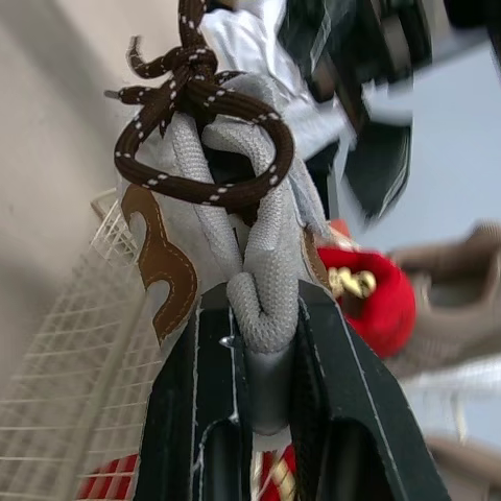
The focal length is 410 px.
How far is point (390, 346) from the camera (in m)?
0.230
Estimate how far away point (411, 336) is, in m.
0.255
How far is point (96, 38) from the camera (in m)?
0.372
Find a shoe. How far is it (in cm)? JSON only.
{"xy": [485, 302], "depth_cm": 24.9}
